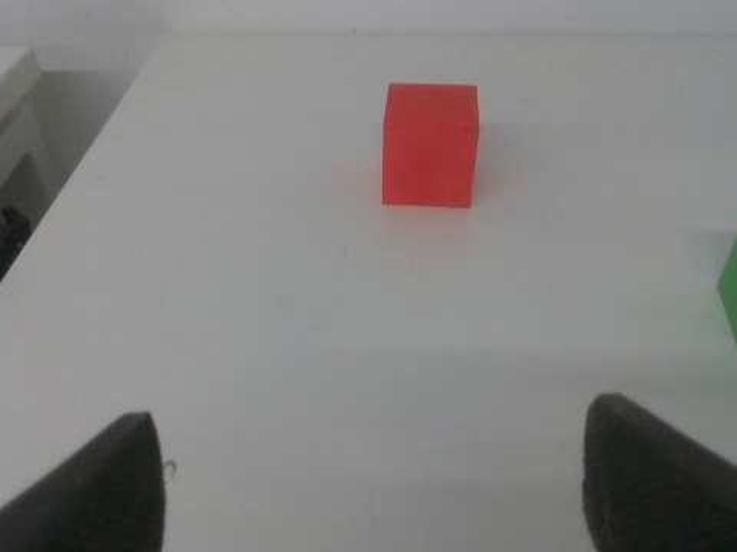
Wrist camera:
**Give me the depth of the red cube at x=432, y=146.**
Depth: 14.6 in.

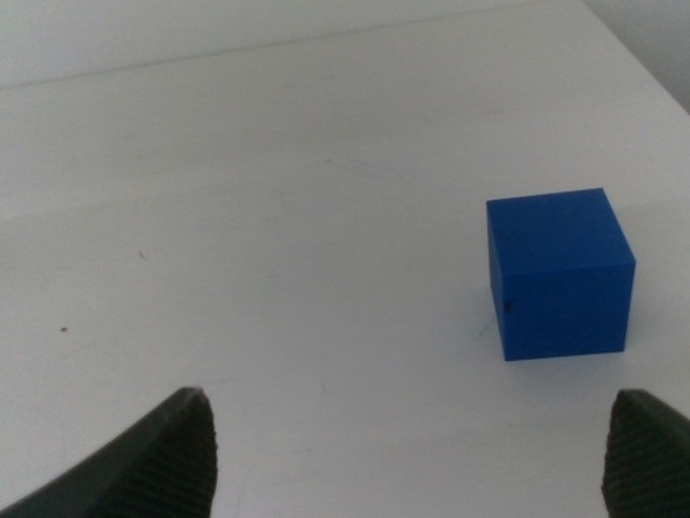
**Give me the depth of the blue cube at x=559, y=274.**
Depth: 9.6 in.

